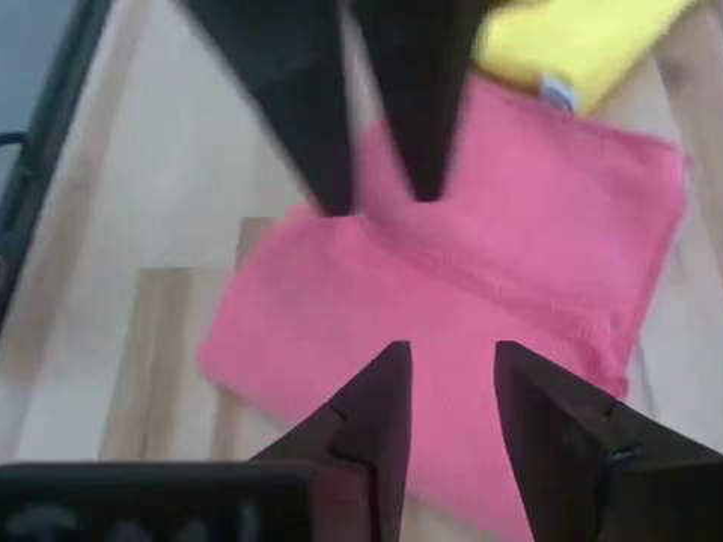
**Which way is the towel located at <496, 286>, left or right of the gripper jaws?**
Hmm, right.

**how far ahead along the gripper direction is the towel located at <496, 286>
Give it in centimeters. Roughly is fine.**
Close to 11cm.

